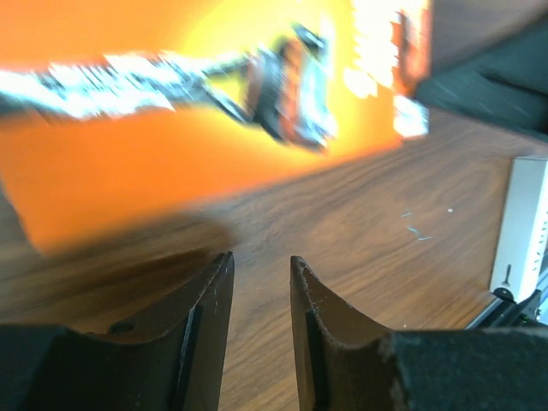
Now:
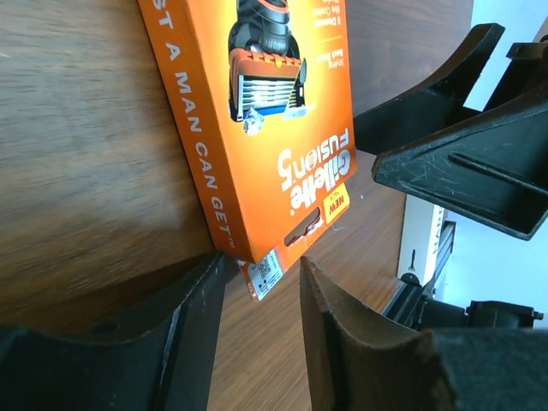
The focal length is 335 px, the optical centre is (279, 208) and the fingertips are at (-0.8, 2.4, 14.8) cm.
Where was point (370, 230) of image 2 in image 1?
[458, 241]
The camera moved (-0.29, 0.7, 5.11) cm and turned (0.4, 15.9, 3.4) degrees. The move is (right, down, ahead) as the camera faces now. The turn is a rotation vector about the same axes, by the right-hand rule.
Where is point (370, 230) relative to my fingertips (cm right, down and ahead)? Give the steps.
Match in image 1: (458, 241)
Lens distortion: small, but the point shifts too little to triangulate reliably
Estimated depth ~ 31.4 cm
Right of the camera = (x - centre x) * depth / focal length = (370 - 279) * 31.4 / 335 = 8.5 cm
Down from the camera = (y - centre y) * depth / focal length = (230 - 208) * 31.4 / 335 = 2.1 cm
From the fingertips = (right, down, depth) - fingertips = (8.5, 2.1, 31.4) - (-0.8, 2.4, 14.8) = (9.3, -0.3, 16.6) cm
If I closed now, would that point be between the fingertips? no
